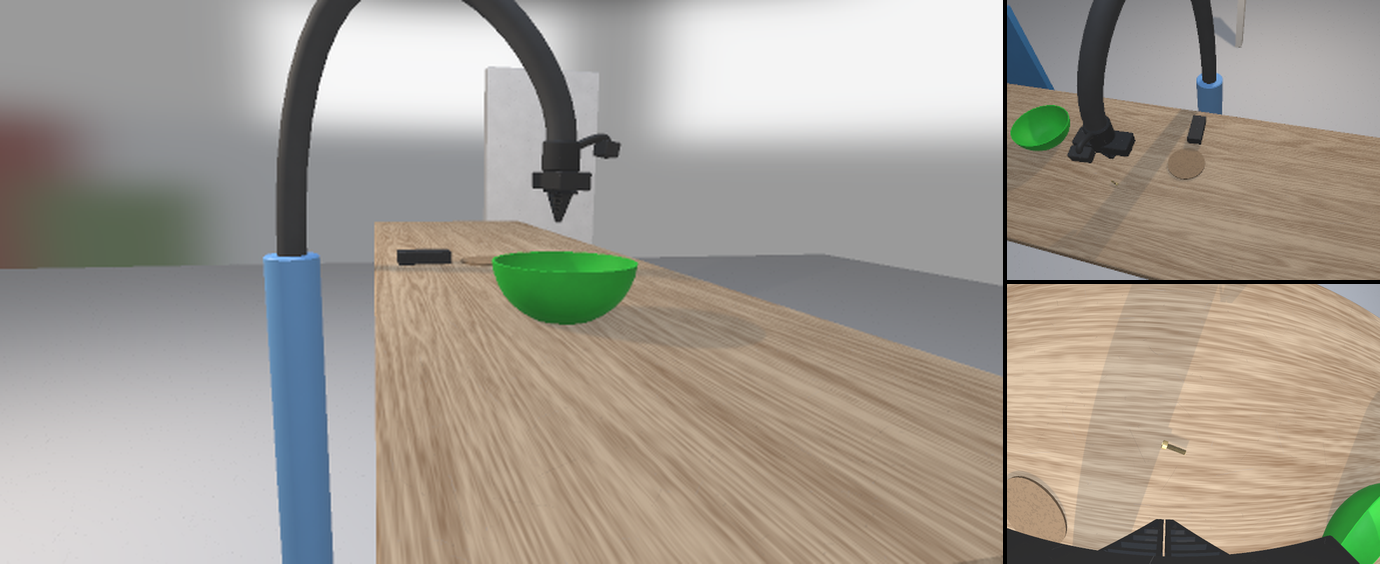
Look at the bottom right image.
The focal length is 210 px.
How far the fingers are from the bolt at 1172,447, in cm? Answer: 8.2 cm
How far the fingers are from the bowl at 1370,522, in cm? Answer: 33.9 cm
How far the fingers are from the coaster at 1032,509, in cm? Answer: 18.6 cm
